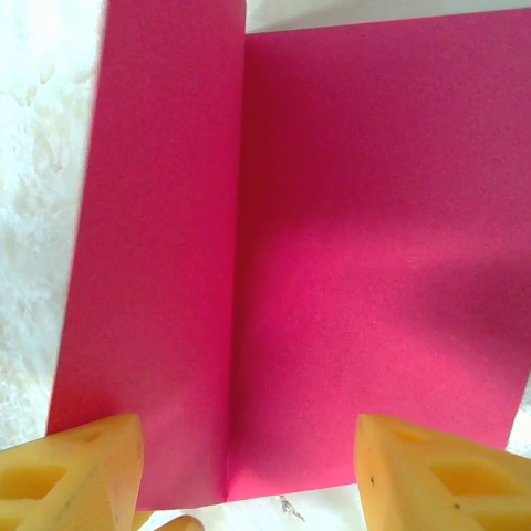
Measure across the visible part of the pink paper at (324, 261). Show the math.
Physical size ≈ 14.1 cm
Opposite edges: (323, 486), (326, 29)
Size in the image = √((326 - 323)² + (486 - 29)²) = 457 px
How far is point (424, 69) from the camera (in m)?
0.101
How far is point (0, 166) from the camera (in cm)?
28.5
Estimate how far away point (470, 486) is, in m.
0.071
